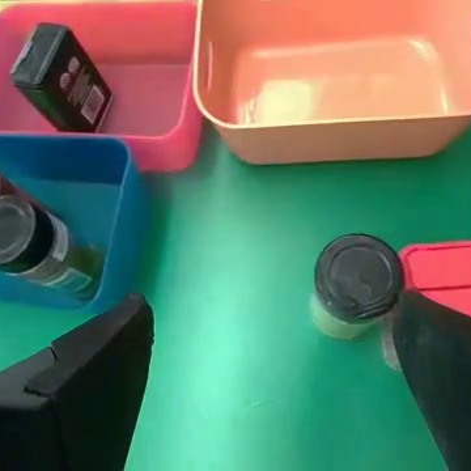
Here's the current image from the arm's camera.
How far are the tips of the gripper jaws from the dark-capped round jar at (357, 278)? [millimetres]
~118 mm
Calculate the gripper-frame translation, excluding approach, that aligns the gripper with the pink bin at (124, 90). [millimetres]
Left 115 mm, up 52 mm
What side-to-side motion aligns the claw with the blue bin at (69, 207)? [millimetres]
Left 155 mm
Moving forward 140 mm along where it's aimed, does the hand stay short of the pink bin at (124, 90)? Write 1 for yes and 0 for no.
1
How far forward, along the gripper's axis, is the blue bin at (69, 207) from the tips of the jaws? [millimetres]
~265 mm
